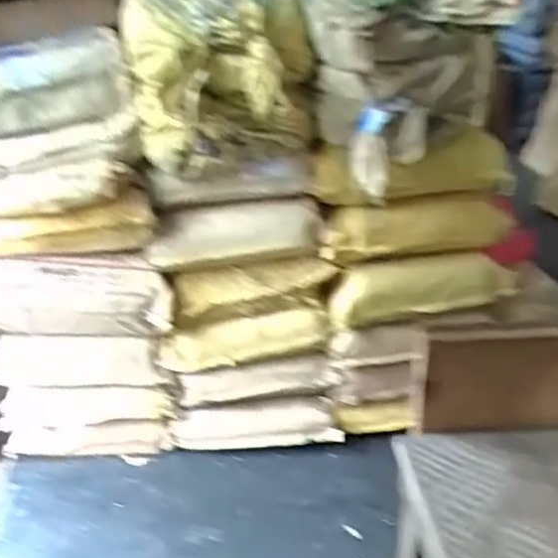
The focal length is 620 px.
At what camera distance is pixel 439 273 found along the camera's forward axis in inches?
59.23

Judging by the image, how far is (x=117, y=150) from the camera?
1280 mm

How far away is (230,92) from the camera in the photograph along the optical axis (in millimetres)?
1208

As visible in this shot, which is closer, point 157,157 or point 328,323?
point 157,157

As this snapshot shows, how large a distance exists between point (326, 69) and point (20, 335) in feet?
2.943

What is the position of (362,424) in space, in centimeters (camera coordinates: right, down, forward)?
(21.8, 37.8, 161.1)

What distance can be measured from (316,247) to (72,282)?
547 mm

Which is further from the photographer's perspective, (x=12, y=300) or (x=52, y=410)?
(x=52, y=410)

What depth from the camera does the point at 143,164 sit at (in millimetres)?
1309

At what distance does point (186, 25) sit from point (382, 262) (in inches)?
26.33

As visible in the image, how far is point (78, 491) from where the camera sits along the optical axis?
1.469 metres

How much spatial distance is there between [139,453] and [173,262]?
0.505m

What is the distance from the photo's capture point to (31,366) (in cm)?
143.1

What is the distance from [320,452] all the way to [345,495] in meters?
0.140

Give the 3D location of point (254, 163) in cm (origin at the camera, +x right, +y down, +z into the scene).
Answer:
(-5.3, -24.9, 135.7)

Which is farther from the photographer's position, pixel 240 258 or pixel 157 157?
pixel 240 258

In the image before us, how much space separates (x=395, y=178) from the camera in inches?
53.16

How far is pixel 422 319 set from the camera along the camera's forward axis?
5.007ft

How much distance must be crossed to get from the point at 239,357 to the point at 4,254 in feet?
1.913

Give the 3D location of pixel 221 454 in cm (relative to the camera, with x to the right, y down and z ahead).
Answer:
(-14.4, 44.3, 155.1)

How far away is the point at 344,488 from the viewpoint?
1.490 m
